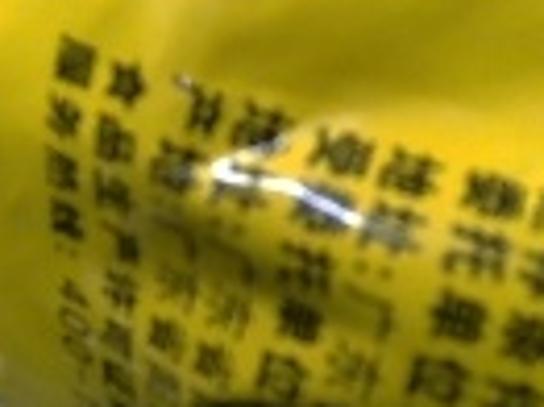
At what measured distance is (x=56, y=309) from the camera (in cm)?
6.2

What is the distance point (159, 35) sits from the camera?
56mm

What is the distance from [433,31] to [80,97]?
2.2 centimetres

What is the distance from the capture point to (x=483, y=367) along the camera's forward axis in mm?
52

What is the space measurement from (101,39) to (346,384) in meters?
0.03

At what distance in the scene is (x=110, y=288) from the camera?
60 millimetres

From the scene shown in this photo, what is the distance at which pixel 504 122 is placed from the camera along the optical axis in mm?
55

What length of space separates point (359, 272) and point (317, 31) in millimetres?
15

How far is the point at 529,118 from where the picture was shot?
0.05 metres

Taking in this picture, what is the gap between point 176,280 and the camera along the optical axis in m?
0.06

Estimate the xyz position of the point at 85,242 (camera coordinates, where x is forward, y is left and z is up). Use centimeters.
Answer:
(6.0, 1.2, -0.3)

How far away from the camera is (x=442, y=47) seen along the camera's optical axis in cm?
5.5

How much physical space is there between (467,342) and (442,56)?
0.02m

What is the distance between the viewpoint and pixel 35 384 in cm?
6.6

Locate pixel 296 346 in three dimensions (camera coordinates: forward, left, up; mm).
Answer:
(55, -1, -9)

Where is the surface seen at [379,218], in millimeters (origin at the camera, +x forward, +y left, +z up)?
(53, -6, -1)
